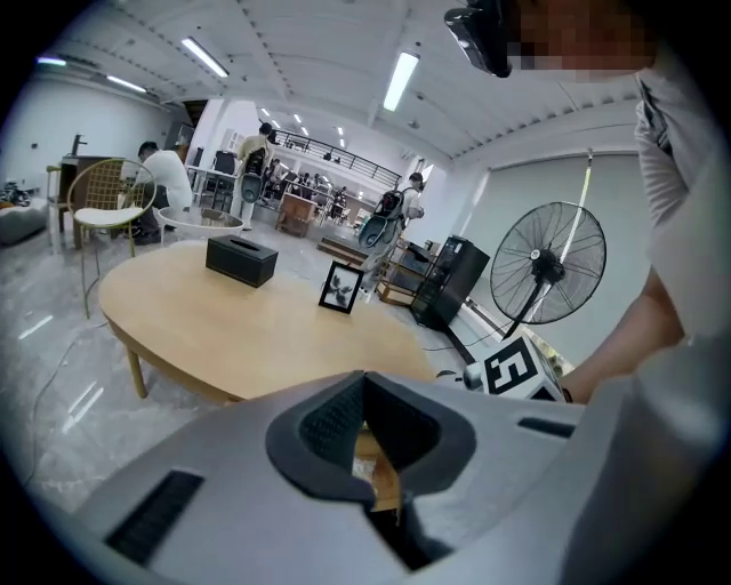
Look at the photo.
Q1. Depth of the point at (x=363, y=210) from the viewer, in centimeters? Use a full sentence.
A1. The camera is separated from the point at (x=363, y=210) by 445.0 cm.

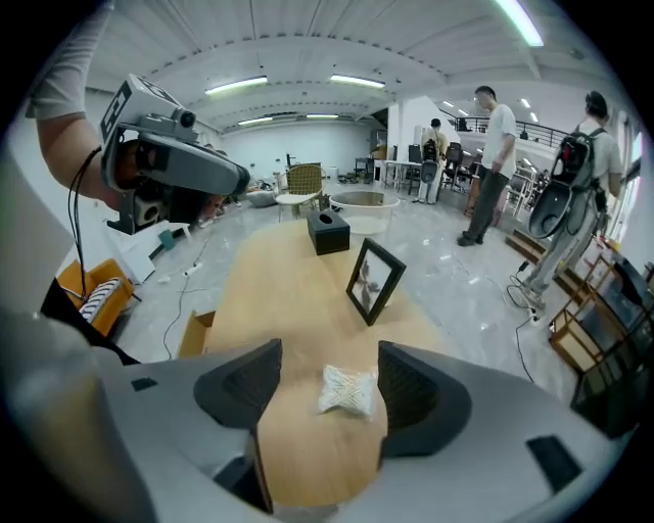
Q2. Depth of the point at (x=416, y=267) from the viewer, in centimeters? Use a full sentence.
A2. The camera is separated from the point at (x=416, y=267) by 118.9 cm.

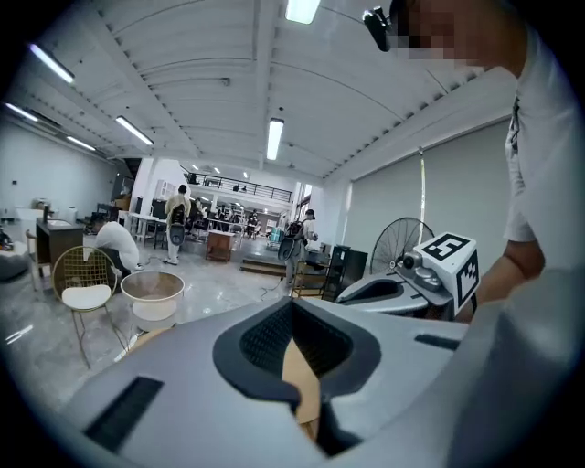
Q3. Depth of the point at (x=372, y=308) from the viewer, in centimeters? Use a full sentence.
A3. The camera is separated from the point at (x=372, y=308) by 13.7 cm.

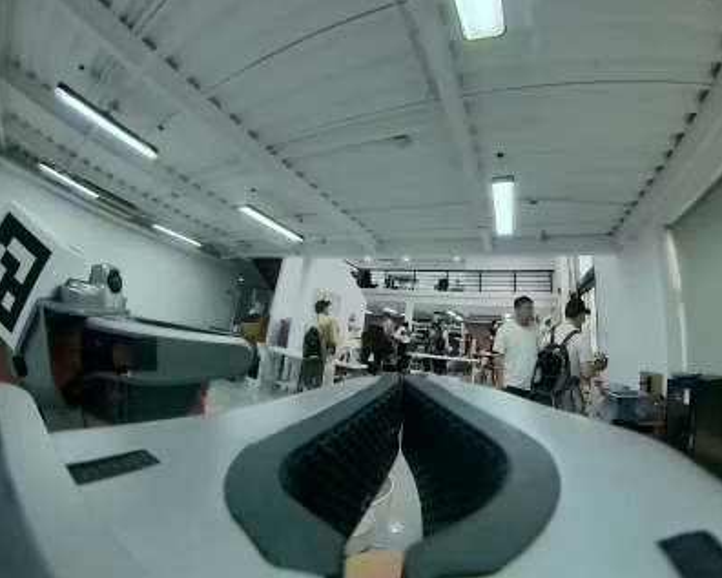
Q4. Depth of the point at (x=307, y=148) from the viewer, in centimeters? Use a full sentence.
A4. The camera is separated from the point at (x=307, y=148) by 243.8 cm.

